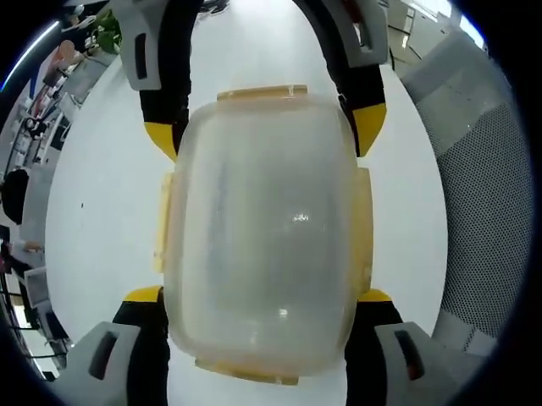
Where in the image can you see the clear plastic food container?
(262, 228)

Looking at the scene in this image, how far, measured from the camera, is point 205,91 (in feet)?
0.673

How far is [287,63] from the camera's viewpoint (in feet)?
0.641

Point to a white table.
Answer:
(102, 211)

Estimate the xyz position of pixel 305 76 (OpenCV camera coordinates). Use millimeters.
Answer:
(50, -165, 184)

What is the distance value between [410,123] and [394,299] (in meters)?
0.200

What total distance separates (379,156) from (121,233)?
0.324 metres

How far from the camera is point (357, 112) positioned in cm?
8.3

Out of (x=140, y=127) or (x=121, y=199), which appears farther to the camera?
(x=140, y=127)

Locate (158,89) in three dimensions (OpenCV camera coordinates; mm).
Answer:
(-58, -62, 68)

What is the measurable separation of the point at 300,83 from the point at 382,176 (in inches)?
5.75

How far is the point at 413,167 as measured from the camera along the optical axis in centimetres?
14.1

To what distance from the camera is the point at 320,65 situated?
187mm

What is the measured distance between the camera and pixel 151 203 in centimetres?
18.1

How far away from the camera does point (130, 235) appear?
0.587ft

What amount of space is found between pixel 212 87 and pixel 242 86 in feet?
0.152

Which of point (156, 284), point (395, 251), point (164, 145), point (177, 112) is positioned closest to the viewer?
point (177, 112)

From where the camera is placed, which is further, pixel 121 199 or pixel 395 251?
pixel 121 199

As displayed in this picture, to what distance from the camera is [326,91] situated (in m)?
0.175
